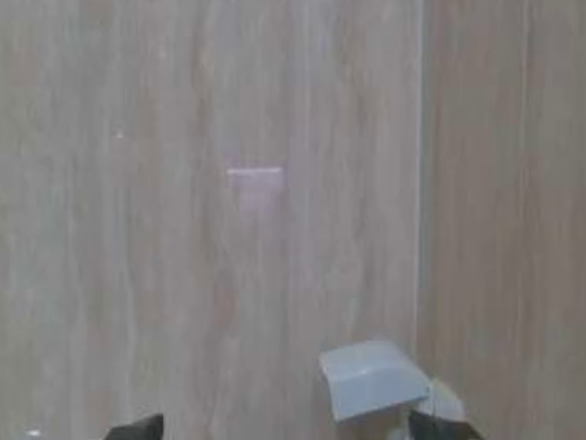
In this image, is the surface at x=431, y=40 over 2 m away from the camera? No.
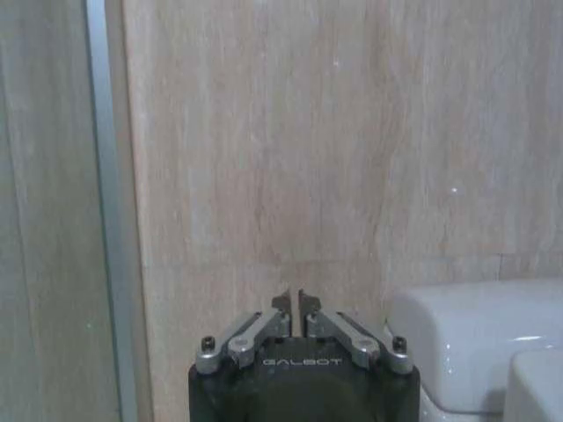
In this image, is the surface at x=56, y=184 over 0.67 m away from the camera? No.
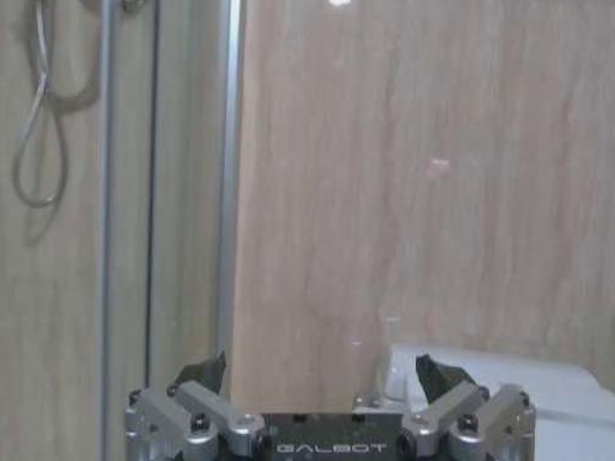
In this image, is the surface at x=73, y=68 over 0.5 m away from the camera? Yes.
